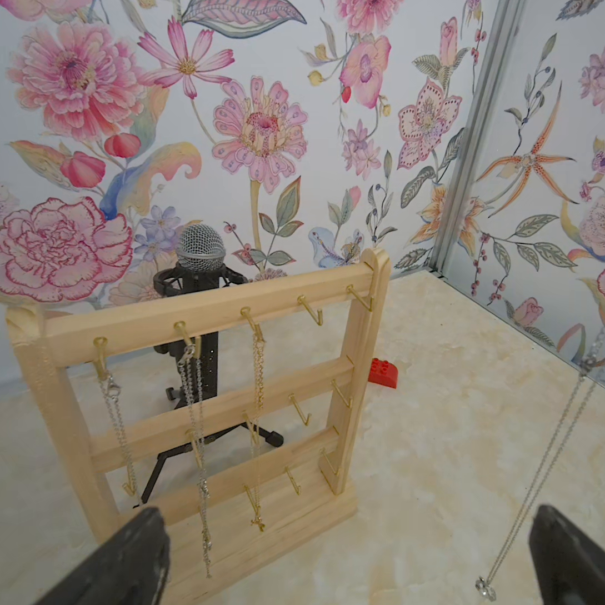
Question: In which direction and by how much should the end effector translate sideways to align with the black tripod?
Answer: 16.5 centimeters left.

Question: Which way should I jog the tool to line it up with the pale wooden jewelry display stand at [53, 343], left or right?
Answer: Left.

Question: how much further does the gripper need to advance to be level with the pale wooden jewelry display stand
Answer: 10.2 centimeters.

Question: What's the camera depth reading for the black tripod?
Answer: 38.8 centimeters.

